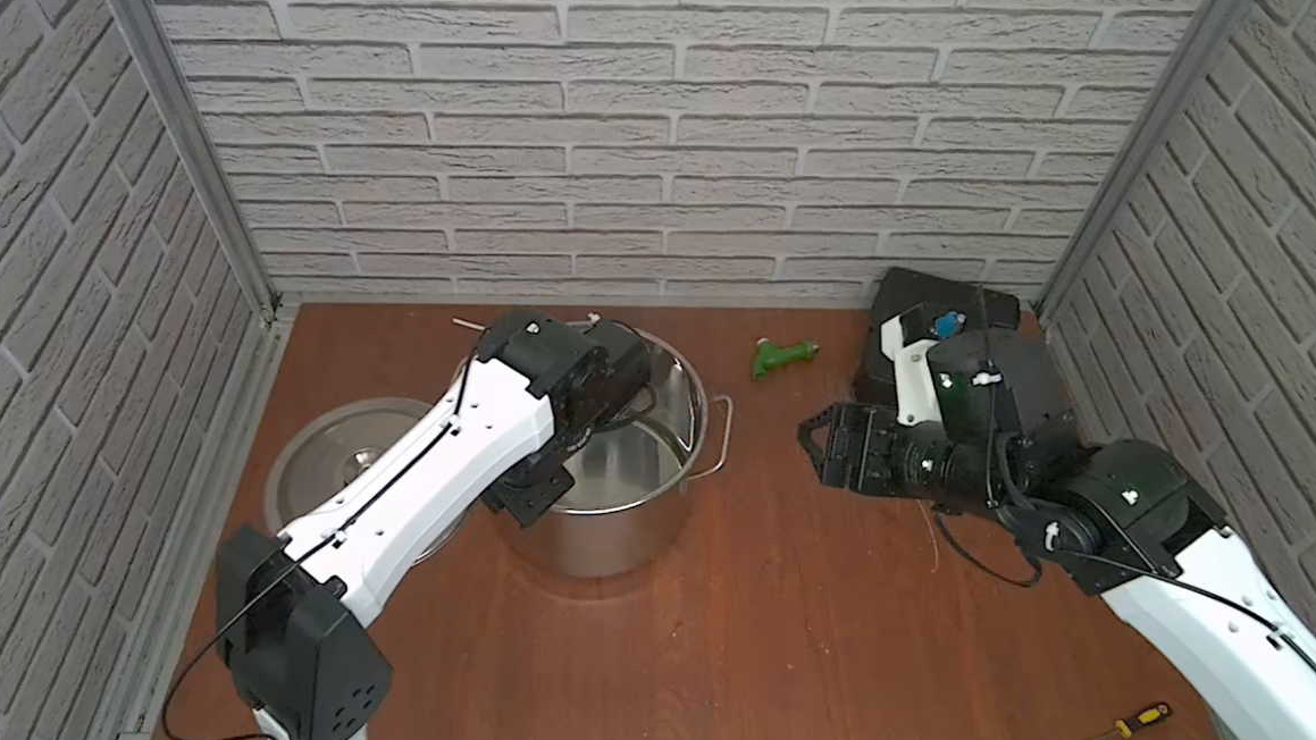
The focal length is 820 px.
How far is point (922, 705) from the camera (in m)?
0.868
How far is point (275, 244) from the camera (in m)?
1.187
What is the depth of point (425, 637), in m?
0.901
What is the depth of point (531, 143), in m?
1.064
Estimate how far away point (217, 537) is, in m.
0.993
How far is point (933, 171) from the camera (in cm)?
110.1
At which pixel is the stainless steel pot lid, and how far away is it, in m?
(327, 455), 1.034 m
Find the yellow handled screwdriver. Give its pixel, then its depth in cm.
(1121, 731), 84.5 cm
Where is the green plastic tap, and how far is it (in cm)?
(768, 355), 115.5 cm
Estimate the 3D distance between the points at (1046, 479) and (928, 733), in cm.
46.6
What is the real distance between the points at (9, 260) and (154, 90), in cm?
32.7
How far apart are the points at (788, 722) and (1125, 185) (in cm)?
80.5
